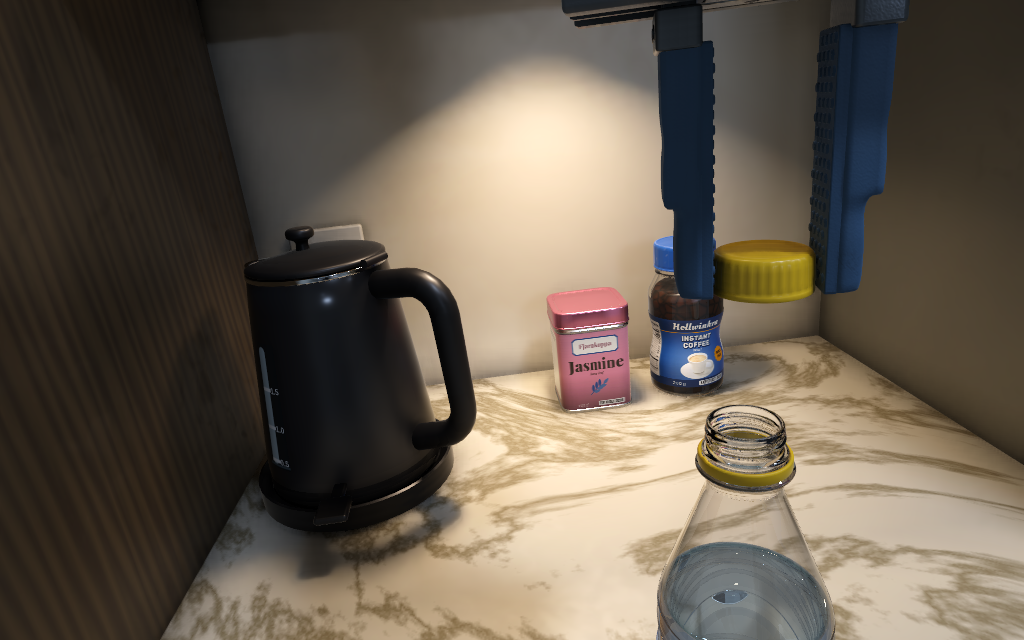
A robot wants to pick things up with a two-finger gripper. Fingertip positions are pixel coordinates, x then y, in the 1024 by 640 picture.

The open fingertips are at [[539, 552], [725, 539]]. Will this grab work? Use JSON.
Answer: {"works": false, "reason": "finger_hits_object"}

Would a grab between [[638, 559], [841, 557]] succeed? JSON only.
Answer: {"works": false, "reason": "misses"}

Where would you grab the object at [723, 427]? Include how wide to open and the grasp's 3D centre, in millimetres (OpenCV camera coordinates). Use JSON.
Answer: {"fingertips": [[664, 491], [830, 508]], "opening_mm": 55, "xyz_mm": [82, 63, 222]}

